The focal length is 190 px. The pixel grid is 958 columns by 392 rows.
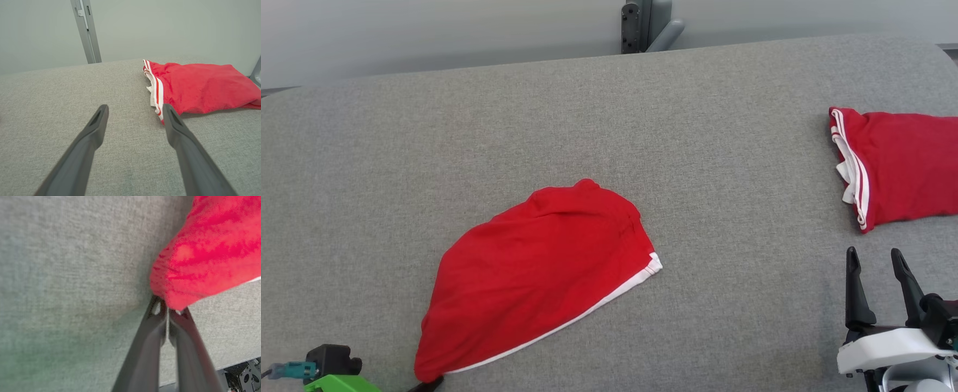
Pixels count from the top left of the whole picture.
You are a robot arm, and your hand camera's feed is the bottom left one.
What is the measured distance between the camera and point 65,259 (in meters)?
0.072

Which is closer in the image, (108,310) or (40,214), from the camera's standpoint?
(40,214)

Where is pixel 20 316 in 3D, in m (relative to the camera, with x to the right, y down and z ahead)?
(-0.040, 0.008, 0.073)

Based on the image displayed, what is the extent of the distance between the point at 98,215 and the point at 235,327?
123 millimetres

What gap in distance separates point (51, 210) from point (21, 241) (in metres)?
0.014

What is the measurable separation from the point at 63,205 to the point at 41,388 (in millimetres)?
77

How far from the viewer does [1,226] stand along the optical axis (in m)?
0.062

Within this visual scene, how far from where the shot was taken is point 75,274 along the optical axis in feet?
0.245

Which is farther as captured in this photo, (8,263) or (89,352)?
(89,352)

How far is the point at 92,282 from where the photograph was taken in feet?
0.257

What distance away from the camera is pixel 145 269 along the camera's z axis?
0.086 metres

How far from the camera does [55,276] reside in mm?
72

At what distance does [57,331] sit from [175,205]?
0.076 m

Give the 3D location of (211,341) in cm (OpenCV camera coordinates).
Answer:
(5.7, 3.3, 12.3)

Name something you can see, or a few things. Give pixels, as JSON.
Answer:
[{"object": "red cloth", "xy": [257, 223]}]

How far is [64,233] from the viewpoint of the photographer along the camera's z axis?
6.9 cm

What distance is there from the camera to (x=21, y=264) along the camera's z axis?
67mm
